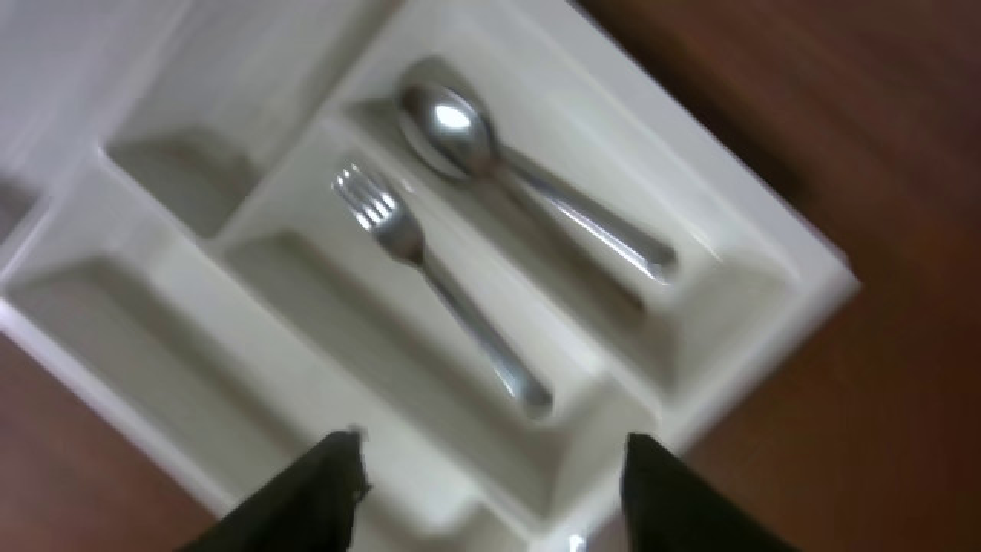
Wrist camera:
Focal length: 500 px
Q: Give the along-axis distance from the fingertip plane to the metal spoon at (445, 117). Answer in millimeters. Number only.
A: 214
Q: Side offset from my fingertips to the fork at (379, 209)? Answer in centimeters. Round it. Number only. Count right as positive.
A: -6
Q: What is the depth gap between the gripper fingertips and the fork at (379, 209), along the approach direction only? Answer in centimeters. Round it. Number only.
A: 21
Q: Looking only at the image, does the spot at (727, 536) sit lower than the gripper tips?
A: yes
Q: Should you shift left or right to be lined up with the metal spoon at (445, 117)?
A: left
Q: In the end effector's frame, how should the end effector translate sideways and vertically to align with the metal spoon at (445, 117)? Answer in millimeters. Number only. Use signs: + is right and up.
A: [-24, 36]
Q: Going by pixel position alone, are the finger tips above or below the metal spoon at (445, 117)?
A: below
